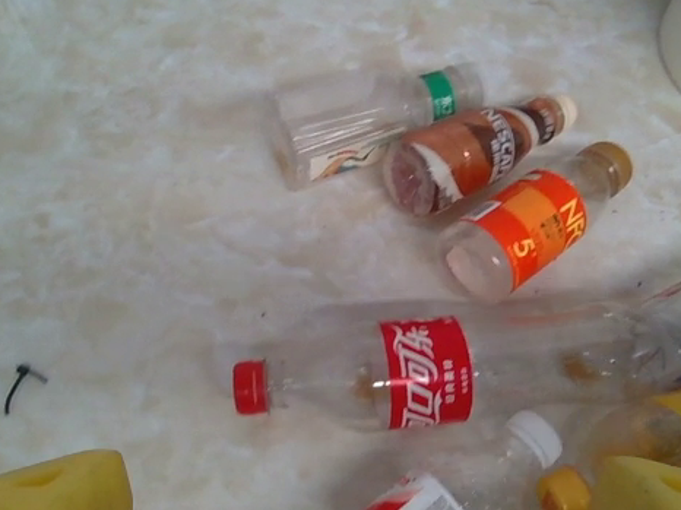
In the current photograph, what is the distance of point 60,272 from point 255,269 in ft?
0.422

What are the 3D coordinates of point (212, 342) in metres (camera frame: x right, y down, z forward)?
(-0.082, 0.056, 0.369)

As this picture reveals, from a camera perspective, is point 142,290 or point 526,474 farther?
point 142,290

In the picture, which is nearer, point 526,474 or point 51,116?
point 526,474

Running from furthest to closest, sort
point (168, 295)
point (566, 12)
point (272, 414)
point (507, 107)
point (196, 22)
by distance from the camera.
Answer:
point (566, 12) → point (196, 22) → point (507, 107) → point (168, 295) → point (272, 414)

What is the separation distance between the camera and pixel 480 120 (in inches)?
15.34

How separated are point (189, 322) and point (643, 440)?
0.917 feet

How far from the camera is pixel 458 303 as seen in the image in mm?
389

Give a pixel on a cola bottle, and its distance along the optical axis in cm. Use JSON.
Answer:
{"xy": [425, 371], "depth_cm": 30.3}

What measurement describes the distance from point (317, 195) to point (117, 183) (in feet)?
0.477

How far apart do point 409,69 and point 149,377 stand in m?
0.322

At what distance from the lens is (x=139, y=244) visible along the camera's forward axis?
399 millimetres

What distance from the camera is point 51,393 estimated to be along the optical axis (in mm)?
348

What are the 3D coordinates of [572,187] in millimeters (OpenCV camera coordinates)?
(151, -44, 371)

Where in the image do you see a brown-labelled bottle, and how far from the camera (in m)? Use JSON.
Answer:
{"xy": [462, 157], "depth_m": 0.375}

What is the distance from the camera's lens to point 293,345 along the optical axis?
366 mm

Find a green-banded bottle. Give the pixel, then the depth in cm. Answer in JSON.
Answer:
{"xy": [351, 123], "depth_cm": 40.6}

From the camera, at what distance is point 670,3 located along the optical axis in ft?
1.809

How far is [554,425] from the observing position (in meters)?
0.350

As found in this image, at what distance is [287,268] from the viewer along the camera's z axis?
396 mm

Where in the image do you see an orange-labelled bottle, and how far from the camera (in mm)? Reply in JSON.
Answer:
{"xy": [528, 230], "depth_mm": 349}
